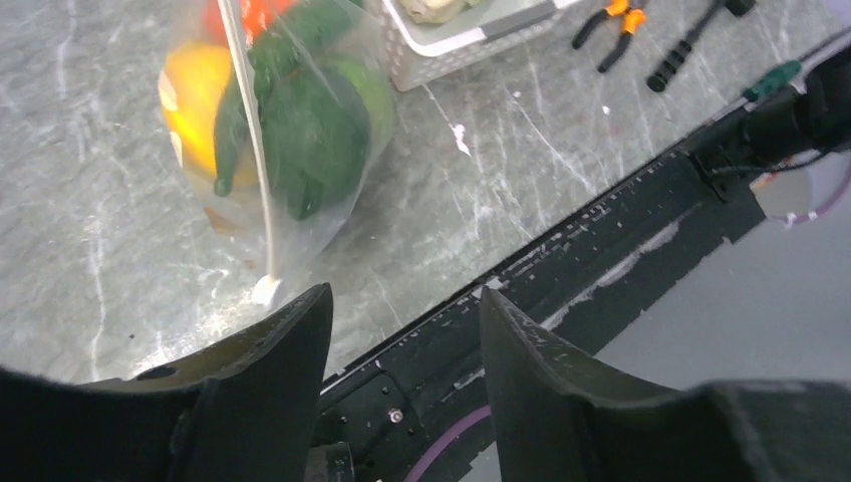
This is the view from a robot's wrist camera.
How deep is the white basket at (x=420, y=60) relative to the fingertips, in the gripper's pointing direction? Looks like 25.1 cm.
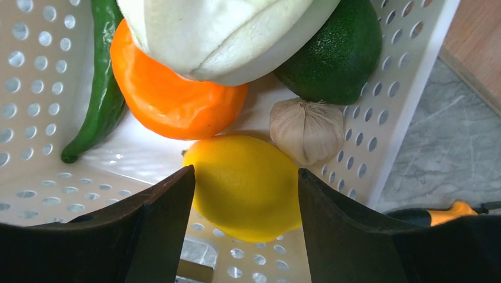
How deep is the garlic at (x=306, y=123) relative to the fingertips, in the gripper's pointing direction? Looks like 2.7 cm.
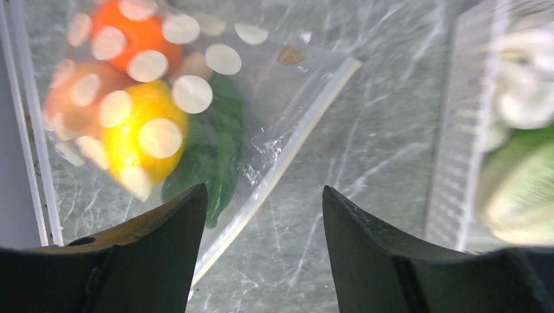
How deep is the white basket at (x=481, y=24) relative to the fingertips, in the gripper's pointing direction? Looks like 17.8 cm.
